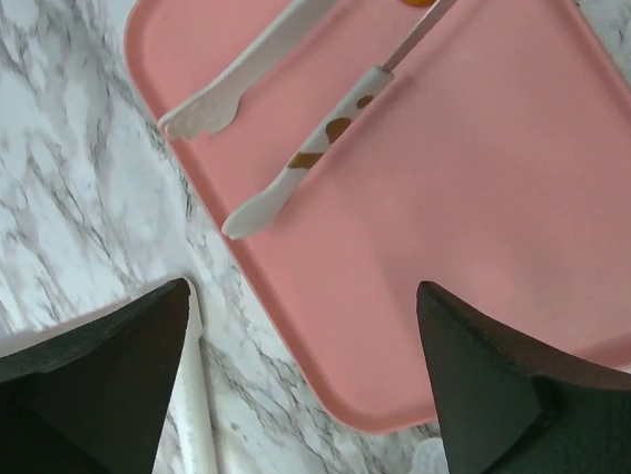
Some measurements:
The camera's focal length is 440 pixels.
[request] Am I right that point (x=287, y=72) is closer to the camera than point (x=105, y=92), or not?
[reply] yes
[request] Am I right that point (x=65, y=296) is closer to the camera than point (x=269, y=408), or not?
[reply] no
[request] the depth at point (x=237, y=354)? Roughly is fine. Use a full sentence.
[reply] Measured from the camera, point (x=237, y=354) is 0.33m away.
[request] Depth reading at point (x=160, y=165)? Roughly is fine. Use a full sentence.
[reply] The distance between the lens and point (x=160, y=165) is 0.32m.
